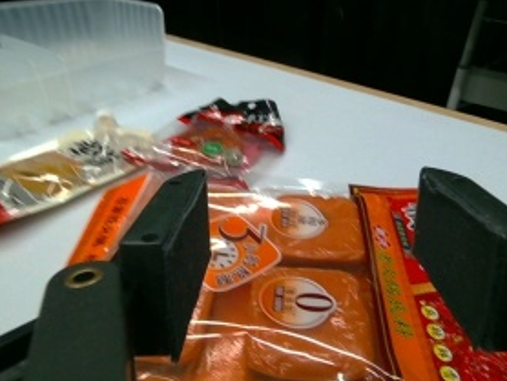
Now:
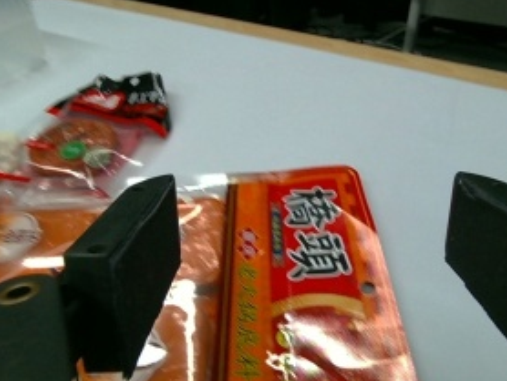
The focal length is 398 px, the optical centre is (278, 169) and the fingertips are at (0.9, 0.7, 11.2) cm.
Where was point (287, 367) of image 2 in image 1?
[435, 334]
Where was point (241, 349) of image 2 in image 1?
[394, 313]
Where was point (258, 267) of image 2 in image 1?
[393, 255]
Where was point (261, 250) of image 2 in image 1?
[392, 244]
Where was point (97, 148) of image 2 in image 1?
[231, 150]
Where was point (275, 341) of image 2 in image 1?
[421, 313]
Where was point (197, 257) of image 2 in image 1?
[337, 242]
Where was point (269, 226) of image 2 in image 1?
[394, 228]
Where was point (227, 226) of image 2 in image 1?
[363, 222]
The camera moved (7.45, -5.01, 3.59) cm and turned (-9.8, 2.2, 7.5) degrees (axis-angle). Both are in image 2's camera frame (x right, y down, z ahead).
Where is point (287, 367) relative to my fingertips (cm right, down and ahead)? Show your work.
In image 1: (435, 334)
Lens distortion: small
Without the rotation = (435, 334) rotated by (9.8, -2.2, -7.5) degrees = (425, 238)
Disparity in x = 425 - 287 = 138 px
Pixels from centre = 425 - 278 = 147 px
Depth = (focal length * move right - pixels from centre * move ahead) / disparity = (398 * 7.45 - 147 * 3.59) / 138 = (2965.1 - 527.73) / 138 = 2437.37 / 138 = 17.7 cm
Right of the camera = (x - centre x) * depth / focal length = (287 - 278) * 17.7 / 398 = 0.4 cm
Down from the camera = (y - centre y) * depth / focal length = (367 - 169) * 17.7 / 398 = 8.8 cm
Offset = (right, down, depth) - fingertips = (0.4, 8.8, 17.7) - (0.9, 0.7, 11.2) = (-0.5, 8.1, 6.5) cm
Between the fingers? no
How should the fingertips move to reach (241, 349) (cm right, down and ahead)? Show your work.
In image 1: (394, 313)
Lens distortion: small
Without the rotation = (394, 313) rotated by (9.8, -2.2, -7.5) degrees = (386, 225)
Disparity in x = 386 - 241 = 145 px
Pixels from centre = 386 - 278 = 108 px
Depth = (focal length * move right - pixels from centre * move ahead) / disparity = (398 * 7.45 - 108 * 3.59) / 145 = (2965.1 - 387.72) / 145 = 2577.38 / 145 = 17.8 cm
Right of the camera = (x - centre x) * depth / focal length = (241 - 278) * 17.8 / 398 = -1.7 cm
Down from the camera = (y - centre y) * depth / focal length = (349 - 169) * 17.8 / 398 = 8.1 cm
Offset = (right, down, depth) - fingertips = (-1.7, 8.1, 17.8) - (0.9, 0.7, 11.2) = (-2.6, 7.4, 6.6) cm
Between the fingers? no
